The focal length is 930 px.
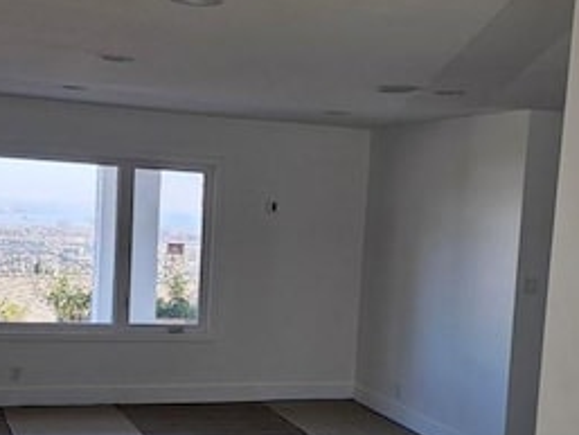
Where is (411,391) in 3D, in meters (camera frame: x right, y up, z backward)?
(0.93, -1.33, -7.04)

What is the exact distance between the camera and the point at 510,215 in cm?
598

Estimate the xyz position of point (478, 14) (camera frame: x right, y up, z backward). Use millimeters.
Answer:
(656, 696, -3286)

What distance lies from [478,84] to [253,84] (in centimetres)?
131

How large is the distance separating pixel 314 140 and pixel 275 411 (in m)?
2.25

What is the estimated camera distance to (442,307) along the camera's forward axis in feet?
22.0

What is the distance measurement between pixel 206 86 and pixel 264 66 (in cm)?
98

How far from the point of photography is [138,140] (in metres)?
7.27

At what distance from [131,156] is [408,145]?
7.08 feet

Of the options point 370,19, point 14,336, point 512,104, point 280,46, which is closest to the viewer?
point 370,19

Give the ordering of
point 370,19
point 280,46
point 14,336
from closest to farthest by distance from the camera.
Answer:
point 370,19 → point 280,46 → point 14,336

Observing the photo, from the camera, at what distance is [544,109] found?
19.0ft

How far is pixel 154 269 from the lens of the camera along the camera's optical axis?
292 inches

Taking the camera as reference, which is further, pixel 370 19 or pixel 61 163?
pixel 61 163

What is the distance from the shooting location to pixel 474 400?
6206mm

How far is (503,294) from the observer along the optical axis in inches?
235

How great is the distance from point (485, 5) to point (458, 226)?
3563 mm

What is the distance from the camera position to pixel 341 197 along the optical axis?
25.9 ft

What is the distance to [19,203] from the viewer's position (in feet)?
23.1

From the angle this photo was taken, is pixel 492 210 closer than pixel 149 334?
Yes

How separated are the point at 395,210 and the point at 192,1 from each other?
171 inches

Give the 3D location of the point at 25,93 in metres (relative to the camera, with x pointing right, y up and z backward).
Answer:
(-1.84, 0.85, -6.60)

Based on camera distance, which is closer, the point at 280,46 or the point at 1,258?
the point at 280,46
